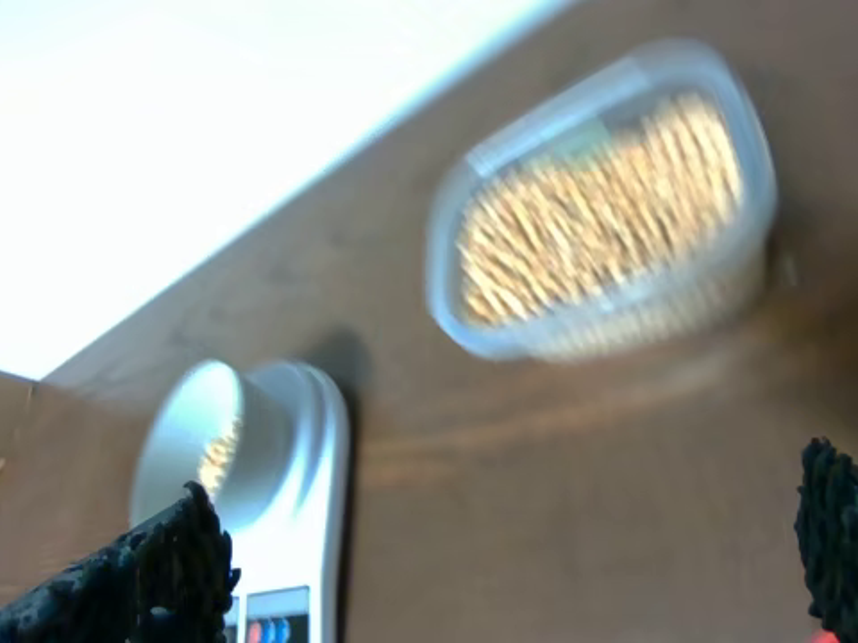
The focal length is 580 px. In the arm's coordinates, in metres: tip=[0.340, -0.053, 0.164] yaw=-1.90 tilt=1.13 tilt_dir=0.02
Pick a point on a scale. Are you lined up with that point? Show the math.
Scale: pixel (306, 518)
Spot straight below the gripper: (768, 628)
Error right in the image ≈ -0.253 m
Error up in the image ≈ 0.072 m
Image right, in the arm's axes = (cos(yaw), sin(yaw)) = (cos(-1.90), sin(-1.90)) = (-0.323, -0.946)
Image up, in the arm's axes = (-sin(yaw), cos(yaw)) = (0.946, -0.323)
Move = error right × image right + error up × image up = -0.253 × (-0.323, -0.946) + 0.072 × (0.946, -0.323) = (0.150, 0.216) m
New position = tip + move = (0.340, -0.053) + (0.150, 0.216) = (0.490, 0.163) m
Length of the move = √(0.150² + 0.216²) = 0.263 m
Lined up (within 0.02 m)? 0.263 ≥ 0.02, so no
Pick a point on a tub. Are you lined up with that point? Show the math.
Tub: pixel (605, 197)
Spot straight below the gripper: (768, 628)
Error right in the image ≈ -0.019 m
Error up in the image ≈ 0.187 m
Image right, in the arm's axes = (cos(yaw), sin(yaw)) = (cos(-1.90), sin(-1.90)) = (-0.323, -0.946)
Image up, in the arm's axes = (-sin(yaw), cos(yaw)) = (0.946, -0.323)
Move = error right × image right + error up × image up = -0.019 × (-0.323, -0.946) + 0.187 × (0.946, -0.323) = (0.183, -0.042) m
New position = tip + move = (0.340, -0.053) + (0.183, -0.042) = (0.523, -0.095) m
Length of the move = √(0.183² + (-0.042)²) = 0.188 m
Lined up (within 0.02 m)? 0.188 ≥ 0.02, so no
